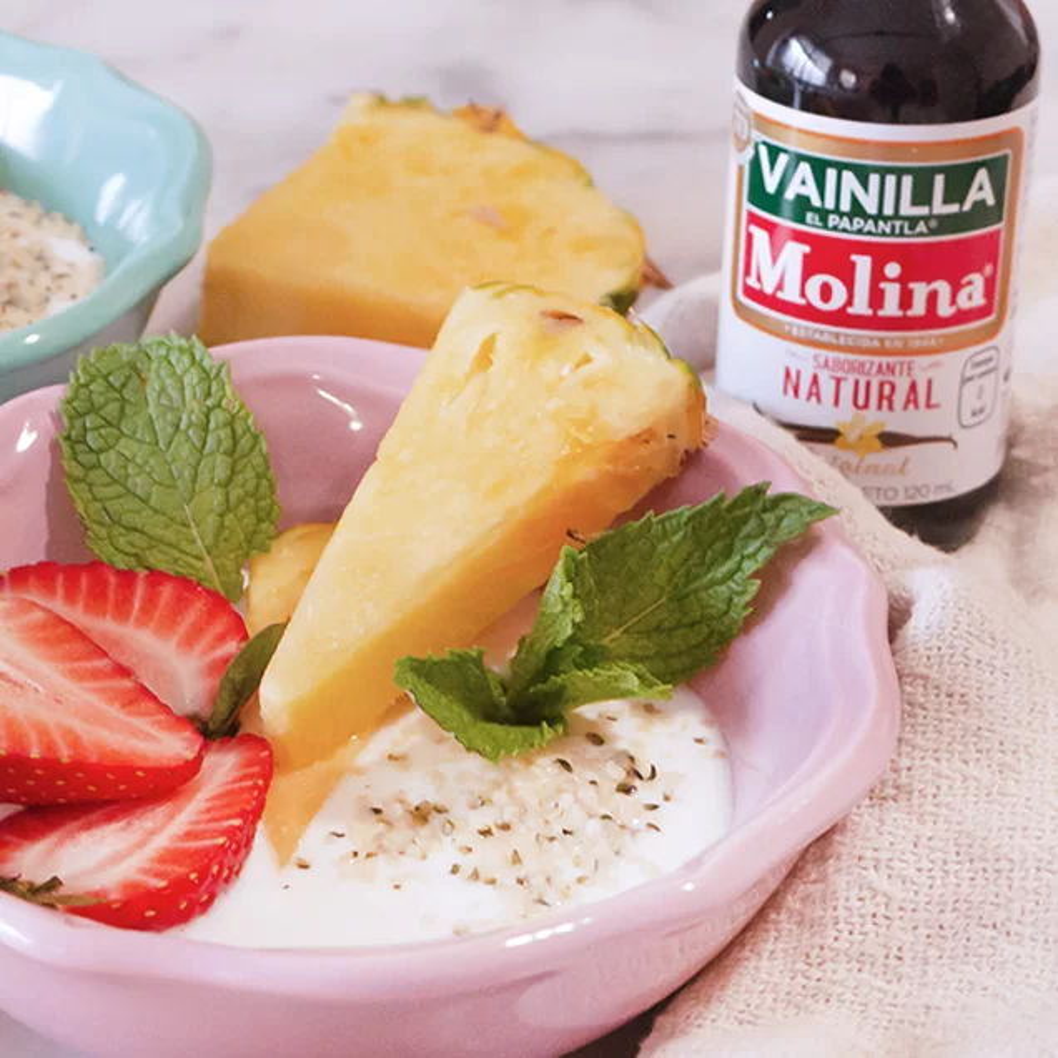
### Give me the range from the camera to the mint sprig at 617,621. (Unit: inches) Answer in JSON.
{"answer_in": 14.9}

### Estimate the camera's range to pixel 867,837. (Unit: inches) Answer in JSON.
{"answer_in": 14.1}

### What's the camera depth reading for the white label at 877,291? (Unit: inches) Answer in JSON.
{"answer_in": 16.0}

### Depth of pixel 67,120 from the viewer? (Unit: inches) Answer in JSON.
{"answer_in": 19.4}

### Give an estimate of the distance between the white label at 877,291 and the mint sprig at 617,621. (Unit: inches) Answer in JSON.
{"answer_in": 2.8}

